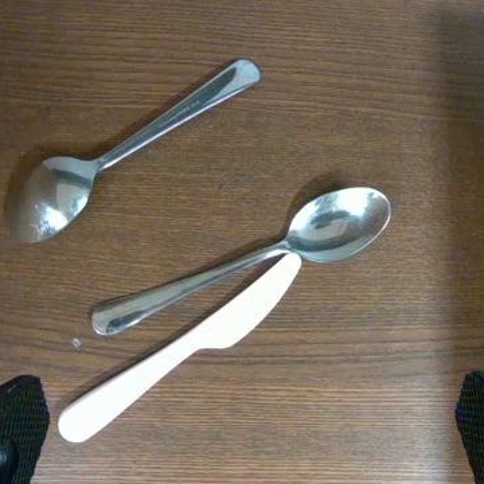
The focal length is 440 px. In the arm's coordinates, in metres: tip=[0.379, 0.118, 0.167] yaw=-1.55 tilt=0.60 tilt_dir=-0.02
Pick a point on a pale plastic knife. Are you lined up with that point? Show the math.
Pale plastic knife: at (90, 412)
Spot straight below the gripper: (244, 337)
Error right in the picture ≈ -0.092 m
Error up in the picture ≈ -0.046 m
Picture right, in the arm's axes = (cos(yaw), sin(yaw)) = (cos(-1.55), sin(-1.55)) = (0.021, -1.000)
Picture up, in the arm's axes = (-sin(yaw), cos(yaw)) = (1.000, 0.021)
Move = error right × picture right + error up × picture up = -0.092 × (0.021, -1.000) + (-0.046) × (1.000, 0.021) = (-0.048, 0.091) m
Target = tip + move = (0.379, 0.118) + (-0.048, 0.091) = (0.331, 0.209) m
Length of the move = √((-0.048)² + 0.091²) = 0.103 m
Lined up (within 0.02 m)? 0.103 ≥ 0.02, so no
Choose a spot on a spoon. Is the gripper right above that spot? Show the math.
Spoon: at (46, 202)
Spot straight below the gripper: (244, 337)
Error right in the picture ≈ -0.123 m
Error up in the picture ≈ 0.081 m
Picture right, in the arm's axes = (cos(yaw), sin(yaw)) = (cos(-1.55), sin(-1.55)) = (0.021, -1.000)
Picture up, in the arm's axes = (-sin(yaw), cos(yaw)) = (1.000, 0.021)
Move = error right × picture right + error up × picture up = -0.123 × (0.021, -1.000) + 0.081 × (1.000, 0.021) = (0.078, 0.125) m
Target = tip + move = (0.379, 0.118) + (0.078, 0.125) = (0.457, 0.243) m
Length of the move = √(0.078² + 0.125²) = 0.147 m
Lined up (within 0.02 m)? 0.147 ≥ 0.02, so no
